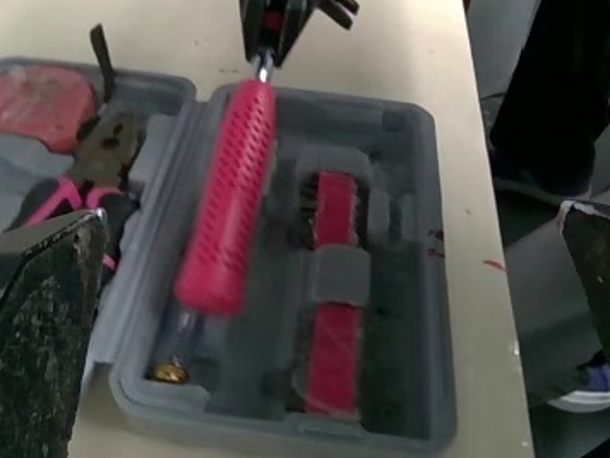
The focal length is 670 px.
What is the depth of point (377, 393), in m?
0.241
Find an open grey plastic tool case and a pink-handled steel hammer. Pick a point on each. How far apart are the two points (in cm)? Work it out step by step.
Open grey plastic tool case: pixel (403, 314), depth ≈ 26.6 cm
Pink-handled steel hammer: pixel (227, 198), depth ≈ 25.9 cm
Offset across the image ≈ 8.3 cm
Depth offset = 26.6 − 25.9 = 0.7 cm
Total distance = √(offset across the image² + depth offset²) = √(8.3² + 0.7²) = 8.3 cm
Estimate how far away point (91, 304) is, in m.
0.097
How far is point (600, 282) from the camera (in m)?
0.094
